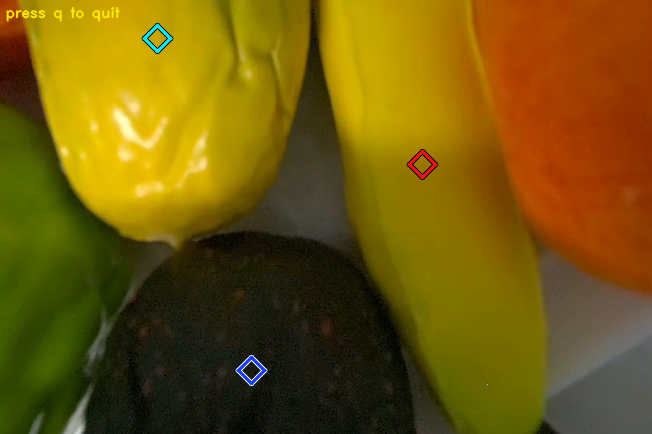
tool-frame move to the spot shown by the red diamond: 1.9cm right, 5.8cm up, 0.3cm back.
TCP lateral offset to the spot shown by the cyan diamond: 2.0cm left.
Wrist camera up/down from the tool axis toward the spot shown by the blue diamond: Up.
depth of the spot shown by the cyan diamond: 5.6cm.
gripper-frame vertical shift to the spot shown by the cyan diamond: 7.7cm up.
